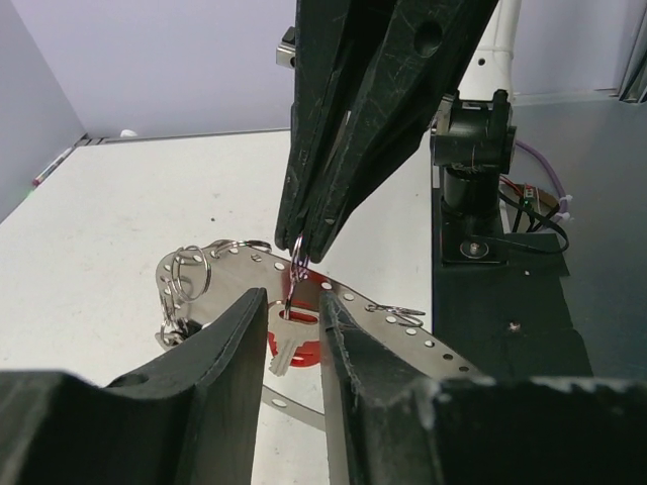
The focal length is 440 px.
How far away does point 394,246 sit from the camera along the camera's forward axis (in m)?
0.535

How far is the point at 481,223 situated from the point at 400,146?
38.5cm

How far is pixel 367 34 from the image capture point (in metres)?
0.146

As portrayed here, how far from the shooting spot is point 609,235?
492mm

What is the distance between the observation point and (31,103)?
823 millimetres

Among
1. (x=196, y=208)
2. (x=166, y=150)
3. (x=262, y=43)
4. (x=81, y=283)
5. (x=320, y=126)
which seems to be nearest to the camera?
(x=320, y=126)

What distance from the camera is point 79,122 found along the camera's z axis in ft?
3.083

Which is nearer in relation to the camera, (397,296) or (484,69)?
(484,69)

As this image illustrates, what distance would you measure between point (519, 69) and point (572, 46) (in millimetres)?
77

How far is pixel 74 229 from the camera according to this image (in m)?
0.668

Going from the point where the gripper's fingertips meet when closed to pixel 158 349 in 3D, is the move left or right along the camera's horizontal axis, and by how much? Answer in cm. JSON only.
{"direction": "left", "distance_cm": 17.1}

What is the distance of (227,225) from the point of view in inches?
24.14

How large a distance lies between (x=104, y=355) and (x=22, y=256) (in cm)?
28.6

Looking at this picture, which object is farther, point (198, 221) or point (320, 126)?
point (198, 221)

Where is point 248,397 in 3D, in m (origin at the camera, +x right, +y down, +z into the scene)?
(-0.018, 0.036, 0.102)

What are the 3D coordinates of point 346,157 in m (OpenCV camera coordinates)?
(0.007, -0.028, 0.145)

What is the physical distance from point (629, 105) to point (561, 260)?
14.39 inches

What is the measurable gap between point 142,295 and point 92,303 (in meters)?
0.067

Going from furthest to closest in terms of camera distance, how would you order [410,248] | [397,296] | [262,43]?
[262,43], [410,248], [397,296]

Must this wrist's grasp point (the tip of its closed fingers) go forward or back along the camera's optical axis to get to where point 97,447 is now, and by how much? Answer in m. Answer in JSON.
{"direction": "back", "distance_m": 0.111}

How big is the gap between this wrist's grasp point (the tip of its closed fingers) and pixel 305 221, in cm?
2.7

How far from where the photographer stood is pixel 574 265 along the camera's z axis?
46.9 cm

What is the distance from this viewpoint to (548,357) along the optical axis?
396 mm

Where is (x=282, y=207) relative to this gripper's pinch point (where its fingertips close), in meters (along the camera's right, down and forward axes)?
(-0.004, -0.031, 0.006)

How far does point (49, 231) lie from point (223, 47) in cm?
43.0

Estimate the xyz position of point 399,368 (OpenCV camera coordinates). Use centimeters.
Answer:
(1.4, 2.3, 8.0)

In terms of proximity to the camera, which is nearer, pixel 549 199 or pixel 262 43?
pixel 549 199
